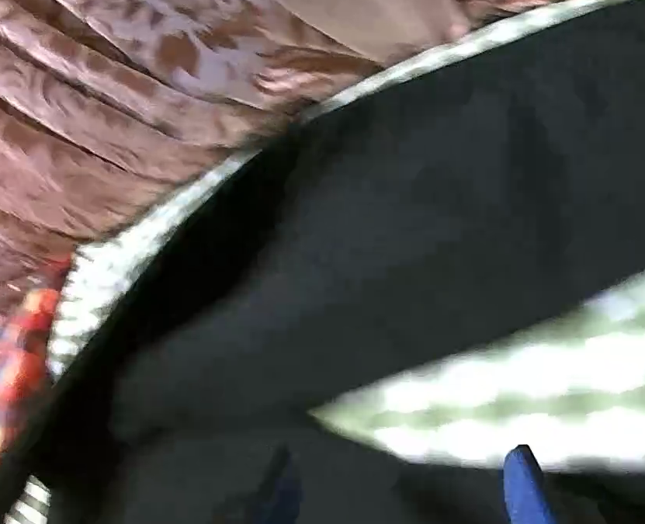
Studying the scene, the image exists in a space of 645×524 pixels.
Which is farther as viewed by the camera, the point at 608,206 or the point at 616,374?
the point at 608,206

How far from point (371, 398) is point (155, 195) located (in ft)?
1.539

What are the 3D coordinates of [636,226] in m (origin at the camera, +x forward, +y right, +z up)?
(0.152, 0.117, 0.018)

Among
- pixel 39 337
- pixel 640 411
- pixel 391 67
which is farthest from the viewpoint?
pixel 39 337

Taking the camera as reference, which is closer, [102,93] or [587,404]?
[587,404]

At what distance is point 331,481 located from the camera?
0.181 meters

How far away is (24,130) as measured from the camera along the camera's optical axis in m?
0.450

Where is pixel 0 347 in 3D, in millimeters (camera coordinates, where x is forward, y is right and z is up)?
(771, -641, -133)

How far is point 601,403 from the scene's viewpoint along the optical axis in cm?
13.6

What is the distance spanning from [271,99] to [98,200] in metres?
0.290

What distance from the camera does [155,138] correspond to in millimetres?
467

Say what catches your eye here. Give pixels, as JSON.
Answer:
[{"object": "pants", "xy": [594, 146]}]

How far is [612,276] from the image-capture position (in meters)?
0.154

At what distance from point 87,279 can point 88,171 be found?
20.6 cm

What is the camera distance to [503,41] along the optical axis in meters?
0.280

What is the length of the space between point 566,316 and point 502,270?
0.106 feet

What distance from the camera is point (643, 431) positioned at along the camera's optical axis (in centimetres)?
12.1

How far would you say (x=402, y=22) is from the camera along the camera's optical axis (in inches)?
12.98
